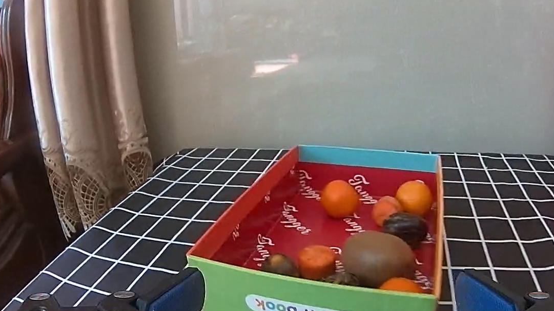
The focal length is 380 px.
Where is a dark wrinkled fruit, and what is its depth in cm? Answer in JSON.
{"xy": [406, 224], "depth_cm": 33.2}
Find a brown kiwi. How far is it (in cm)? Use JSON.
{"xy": [376, 259], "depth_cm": 27.1}
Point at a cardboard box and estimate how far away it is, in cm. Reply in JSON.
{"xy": [240, 236], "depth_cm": 32.1}
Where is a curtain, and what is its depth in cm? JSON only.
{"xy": [86, 31], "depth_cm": 52.2}
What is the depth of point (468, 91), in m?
0.578
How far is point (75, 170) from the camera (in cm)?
55.2
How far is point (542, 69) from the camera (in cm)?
53.9
